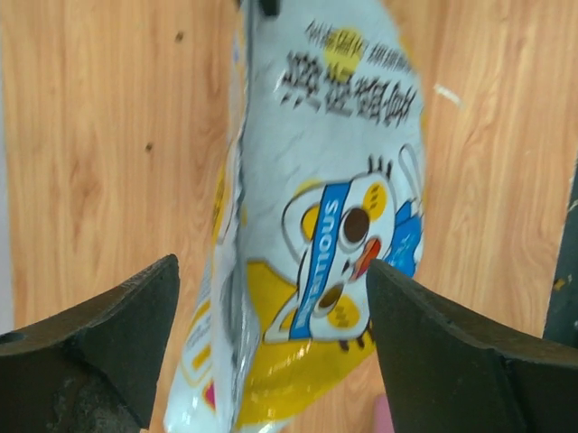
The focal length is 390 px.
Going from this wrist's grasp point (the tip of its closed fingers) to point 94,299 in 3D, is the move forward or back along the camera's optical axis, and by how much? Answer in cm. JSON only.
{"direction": "back", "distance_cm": 5.2}

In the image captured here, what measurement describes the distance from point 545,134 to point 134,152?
44.6 centimetres

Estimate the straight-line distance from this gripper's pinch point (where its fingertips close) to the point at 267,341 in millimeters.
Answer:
79

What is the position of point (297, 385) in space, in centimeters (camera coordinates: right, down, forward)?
(0.5, 9.6, 22.1)

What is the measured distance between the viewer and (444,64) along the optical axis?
36.8 cm

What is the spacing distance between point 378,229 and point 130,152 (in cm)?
36.6

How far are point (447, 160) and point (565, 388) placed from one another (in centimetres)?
35.6

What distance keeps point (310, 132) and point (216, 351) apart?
0.12 meters

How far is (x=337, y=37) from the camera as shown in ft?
0.61

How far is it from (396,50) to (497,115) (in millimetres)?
202

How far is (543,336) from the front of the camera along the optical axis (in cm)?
37.6

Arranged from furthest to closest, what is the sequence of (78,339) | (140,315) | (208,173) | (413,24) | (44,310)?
1. (44,310)
2. (208,173)
3. (413,24)
4. (140,315)
5. (78,339)

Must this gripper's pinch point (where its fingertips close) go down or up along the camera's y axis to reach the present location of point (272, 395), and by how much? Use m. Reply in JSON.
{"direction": "down", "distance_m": 0.080}

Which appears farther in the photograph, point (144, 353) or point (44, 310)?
point (44, 310)

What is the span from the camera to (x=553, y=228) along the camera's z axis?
1.176 ft

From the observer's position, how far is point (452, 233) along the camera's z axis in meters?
0.39

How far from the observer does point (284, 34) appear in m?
0.17

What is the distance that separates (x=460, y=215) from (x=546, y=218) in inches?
2.85

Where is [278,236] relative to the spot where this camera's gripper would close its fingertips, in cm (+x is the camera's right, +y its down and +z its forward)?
(0.1, -0.9, 4.6)

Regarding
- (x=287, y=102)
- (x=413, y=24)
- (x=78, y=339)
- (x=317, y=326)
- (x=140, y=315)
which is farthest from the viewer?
(x=413, y=24)

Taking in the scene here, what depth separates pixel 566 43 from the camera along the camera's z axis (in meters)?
0.34

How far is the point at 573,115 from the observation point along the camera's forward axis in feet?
1.12

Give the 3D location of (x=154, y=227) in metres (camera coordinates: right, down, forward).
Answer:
(-0.172, 0.014, 0.493)

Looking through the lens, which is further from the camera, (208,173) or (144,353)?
(208,173)

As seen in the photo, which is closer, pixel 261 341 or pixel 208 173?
pixel 261 341

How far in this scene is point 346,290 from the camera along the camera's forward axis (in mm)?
239

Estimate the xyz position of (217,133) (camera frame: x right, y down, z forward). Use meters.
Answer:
(-0.083, -0.096, 0.449)
